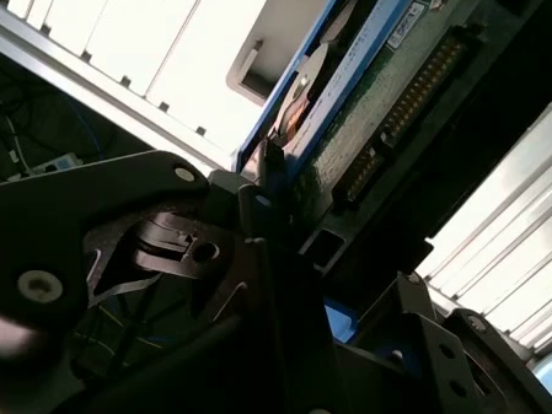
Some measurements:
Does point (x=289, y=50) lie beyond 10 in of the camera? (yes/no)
Yes.
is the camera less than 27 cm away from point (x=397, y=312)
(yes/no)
Yes.
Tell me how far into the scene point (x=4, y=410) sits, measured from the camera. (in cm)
6.2
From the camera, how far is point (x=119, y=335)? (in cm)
157.9
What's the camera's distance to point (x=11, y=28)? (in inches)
16.5
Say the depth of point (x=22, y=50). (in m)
0.424
